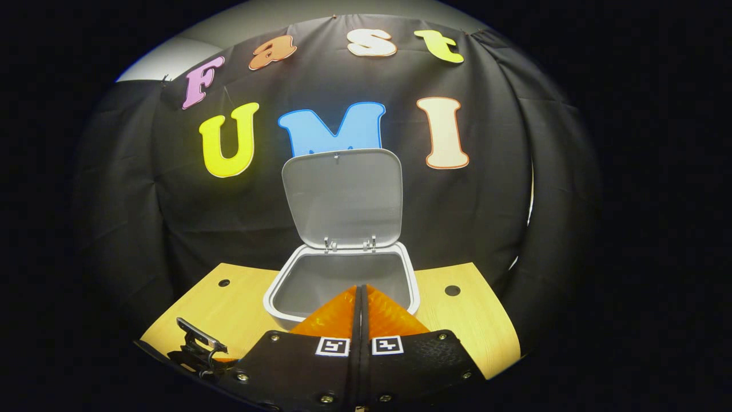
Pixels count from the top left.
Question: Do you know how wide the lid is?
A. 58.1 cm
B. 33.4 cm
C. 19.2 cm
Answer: C. 19.2 cm

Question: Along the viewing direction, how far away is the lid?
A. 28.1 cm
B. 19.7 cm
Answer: A. 28.1 cm

